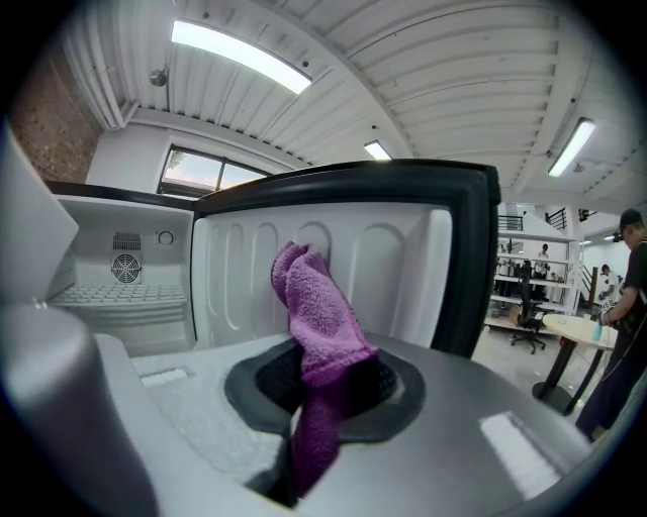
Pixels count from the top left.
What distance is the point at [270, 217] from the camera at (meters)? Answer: Close to 0.148 m.
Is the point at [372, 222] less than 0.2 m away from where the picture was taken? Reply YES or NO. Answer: YES
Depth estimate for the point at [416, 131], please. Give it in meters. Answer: Roughly 1.449 m from the viewpoint.
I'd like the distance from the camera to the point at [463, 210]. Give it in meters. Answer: About 0.067 m from the camera.
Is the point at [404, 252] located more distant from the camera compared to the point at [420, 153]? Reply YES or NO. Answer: NO
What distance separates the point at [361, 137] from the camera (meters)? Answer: Estimated at 1.785 m.
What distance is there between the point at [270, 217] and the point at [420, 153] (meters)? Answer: It comes to 2.693 m.
